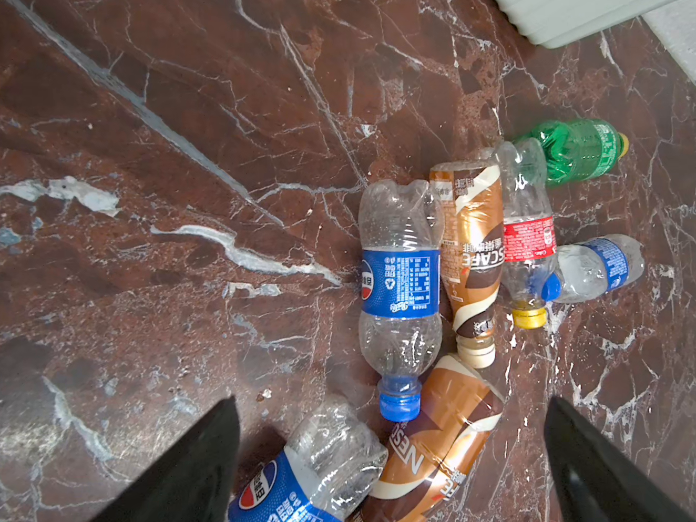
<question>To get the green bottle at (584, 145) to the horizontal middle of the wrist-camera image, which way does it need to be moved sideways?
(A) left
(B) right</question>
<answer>(A) left</answer>
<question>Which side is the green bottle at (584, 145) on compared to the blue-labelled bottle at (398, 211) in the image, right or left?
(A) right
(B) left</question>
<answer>(A) right</answer>
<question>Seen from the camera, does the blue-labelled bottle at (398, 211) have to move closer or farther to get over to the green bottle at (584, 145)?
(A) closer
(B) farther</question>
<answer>(B) farther</answer>
